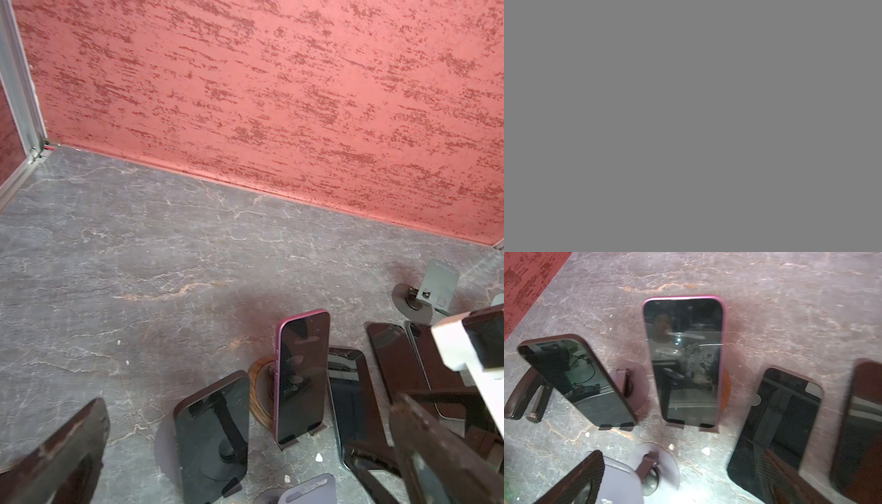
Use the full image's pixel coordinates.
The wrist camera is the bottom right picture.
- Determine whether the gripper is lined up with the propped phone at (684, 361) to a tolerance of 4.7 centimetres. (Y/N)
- Y
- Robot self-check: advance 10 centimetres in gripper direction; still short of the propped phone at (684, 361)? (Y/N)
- N
